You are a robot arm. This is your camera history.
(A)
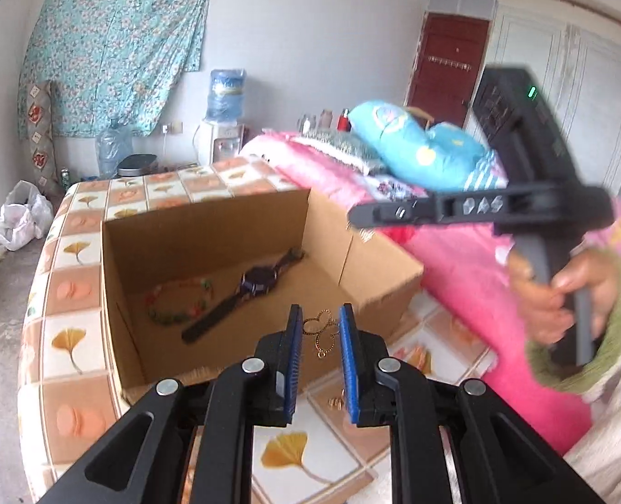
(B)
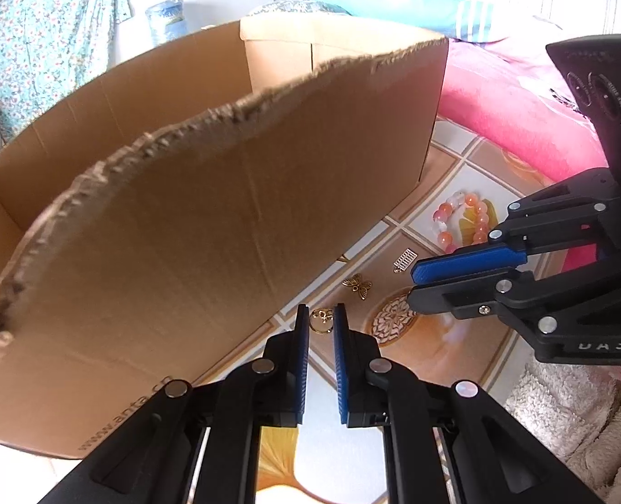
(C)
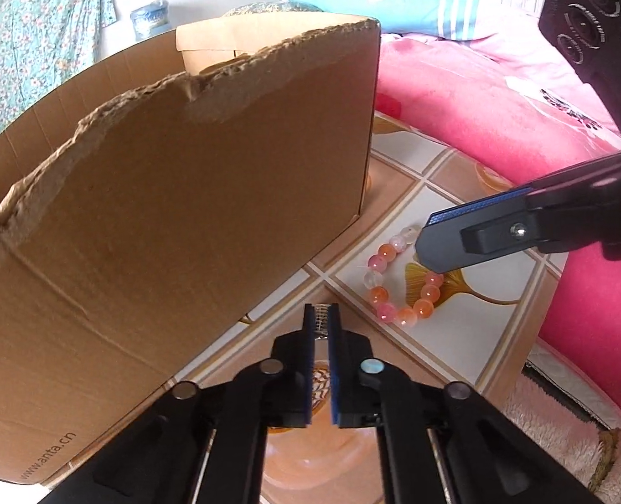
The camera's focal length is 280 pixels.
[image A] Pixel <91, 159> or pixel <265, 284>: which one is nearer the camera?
pixel <265, 284>
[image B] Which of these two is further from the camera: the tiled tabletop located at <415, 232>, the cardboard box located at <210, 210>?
the tiled tabletop
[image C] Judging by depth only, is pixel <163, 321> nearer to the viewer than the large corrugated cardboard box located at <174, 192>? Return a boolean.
false
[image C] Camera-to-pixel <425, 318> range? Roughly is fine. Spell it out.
five inches
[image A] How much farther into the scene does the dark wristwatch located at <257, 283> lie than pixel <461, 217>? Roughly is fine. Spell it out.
nine inches
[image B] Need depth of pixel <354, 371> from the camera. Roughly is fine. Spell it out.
three inches
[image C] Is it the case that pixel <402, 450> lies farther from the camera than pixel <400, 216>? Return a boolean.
false
